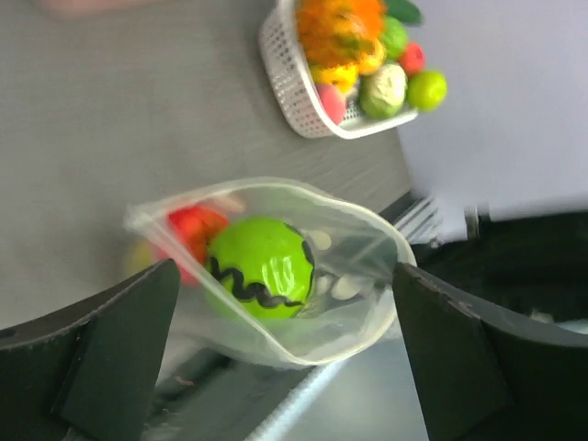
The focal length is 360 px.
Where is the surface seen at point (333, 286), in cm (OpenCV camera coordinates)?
(2.8, 4.7, 27.0)

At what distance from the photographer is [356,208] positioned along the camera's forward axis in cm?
22.8

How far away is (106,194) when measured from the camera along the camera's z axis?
0.373 metres

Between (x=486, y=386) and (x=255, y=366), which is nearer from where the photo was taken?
(x=486, y=386)

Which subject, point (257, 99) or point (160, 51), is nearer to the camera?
point (160, 51)

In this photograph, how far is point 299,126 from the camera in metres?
0.550

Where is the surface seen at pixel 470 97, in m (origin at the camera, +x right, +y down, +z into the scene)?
(0.367, -0.260, 0.747)

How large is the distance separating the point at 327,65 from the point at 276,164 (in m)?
0.154

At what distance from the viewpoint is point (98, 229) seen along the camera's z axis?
1.191ft

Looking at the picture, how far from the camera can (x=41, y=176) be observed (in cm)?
33.7

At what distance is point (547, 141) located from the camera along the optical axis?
0.697m

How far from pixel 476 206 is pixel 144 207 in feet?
2.422

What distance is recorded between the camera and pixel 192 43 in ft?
1.558

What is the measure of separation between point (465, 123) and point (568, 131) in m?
0.184

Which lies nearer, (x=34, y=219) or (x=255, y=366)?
(x=34, y=219)

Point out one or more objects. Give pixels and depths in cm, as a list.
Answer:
- red fruit [190, 229]: 28.4 cm

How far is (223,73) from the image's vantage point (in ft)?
1.641

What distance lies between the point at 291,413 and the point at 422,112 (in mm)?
676
